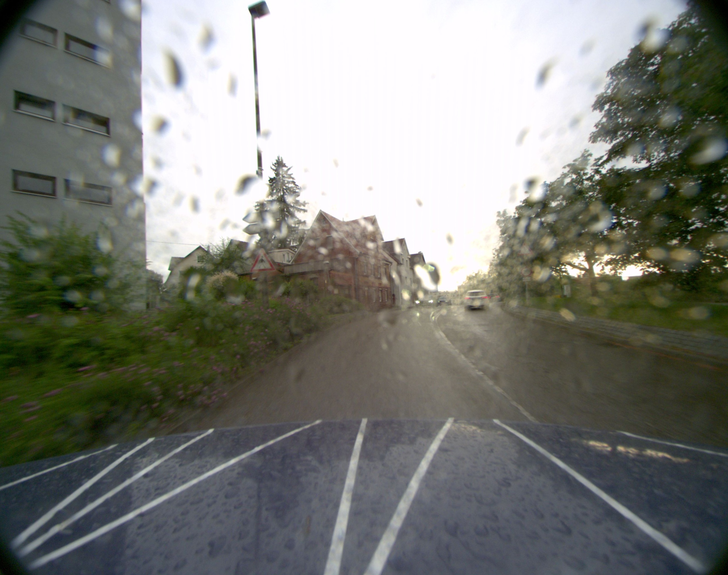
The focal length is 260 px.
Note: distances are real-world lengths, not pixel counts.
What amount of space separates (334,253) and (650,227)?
2206 centimetres

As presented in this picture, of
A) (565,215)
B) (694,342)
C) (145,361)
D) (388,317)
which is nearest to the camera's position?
(145,361)

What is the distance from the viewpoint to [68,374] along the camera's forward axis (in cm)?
343

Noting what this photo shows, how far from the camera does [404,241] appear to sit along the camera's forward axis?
1588 inches

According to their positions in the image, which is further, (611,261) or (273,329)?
(611,261)

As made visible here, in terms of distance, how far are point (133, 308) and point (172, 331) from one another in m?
1.49

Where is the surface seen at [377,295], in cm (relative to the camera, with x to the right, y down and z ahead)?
(137, 60, 2903)

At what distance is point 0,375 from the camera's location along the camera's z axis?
287 centimetres

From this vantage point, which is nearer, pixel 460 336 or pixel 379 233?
pixel 460 336

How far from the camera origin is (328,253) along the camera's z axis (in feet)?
88.8

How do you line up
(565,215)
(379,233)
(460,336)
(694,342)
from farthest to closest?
(379,233) → (565,215) → (460,336) → (694,342)

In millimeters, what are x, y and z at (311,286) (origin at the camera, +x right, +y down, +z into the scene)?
(-4049, -289, 19317)

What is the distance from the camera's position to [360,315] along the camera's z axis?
16.3 m

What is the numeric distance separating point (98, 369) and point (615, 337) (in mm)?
10979

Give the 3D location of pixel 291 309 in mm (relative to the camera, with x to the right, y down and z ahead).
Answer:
(-2094, 530, 7202)

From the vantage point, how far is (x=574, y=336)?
8.04m

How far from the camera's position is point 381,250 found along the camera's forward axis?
37.3 metres

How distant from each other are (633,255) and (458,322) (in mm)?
7079

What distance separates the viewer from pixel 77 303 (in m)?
5.15

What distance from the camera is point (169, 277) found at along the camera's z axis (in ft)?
137

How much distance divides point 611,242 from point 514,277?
704 inches

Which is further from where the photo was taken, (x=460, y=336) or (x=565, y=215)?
(x=565, y=215)

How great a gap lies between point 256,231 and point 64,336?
5245mm
